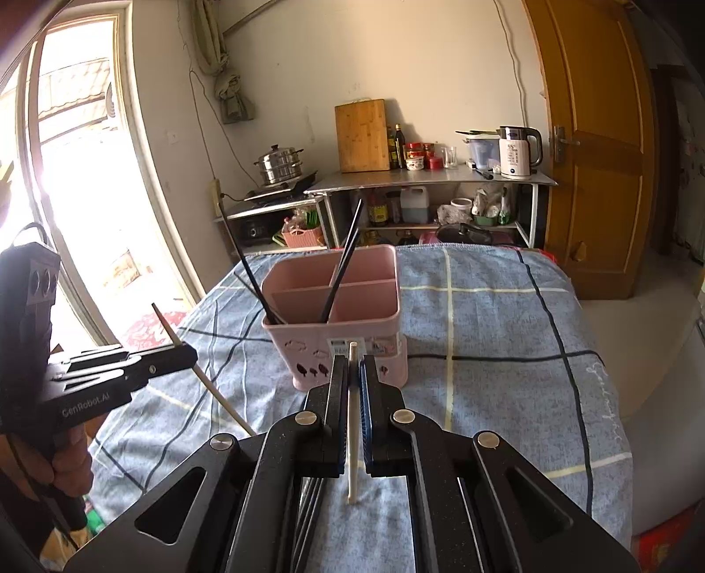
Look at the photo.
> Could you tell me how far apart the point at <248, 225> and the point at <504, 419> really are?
Best guess: 170.3 centimetres.
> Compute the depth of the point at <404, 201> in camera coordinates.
Close to 148.4 centimetres.
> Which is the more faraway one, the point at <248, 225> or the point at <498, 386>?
I think the point at <248, 225>.
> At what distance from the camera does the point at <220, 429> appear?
Looks like 29.2 centimetres.
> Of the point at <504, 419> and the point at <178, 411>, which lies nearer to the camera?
The point at <504, 419> sits closer.
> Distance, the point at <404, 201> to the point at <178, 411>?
148.0 centimetres or so.
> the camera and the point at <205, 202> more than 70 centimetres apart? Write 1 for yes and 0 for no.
1
